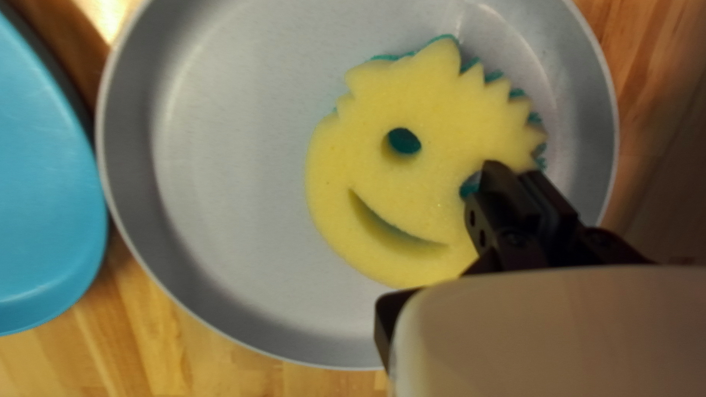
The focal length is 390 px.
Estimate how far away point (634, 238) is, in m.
0.238
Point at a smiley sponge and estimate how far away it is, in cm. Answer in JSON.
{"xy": [427, 119], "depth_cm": 14.7}
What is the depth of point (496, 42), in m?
0.180
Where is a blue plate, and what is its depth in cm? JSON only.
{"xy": [52, 206], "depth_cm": 22.1}
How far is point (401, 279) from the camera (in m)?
0.173
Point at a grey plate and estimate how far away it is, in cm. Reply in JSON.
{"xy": [221, 88], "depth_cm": 18.9}
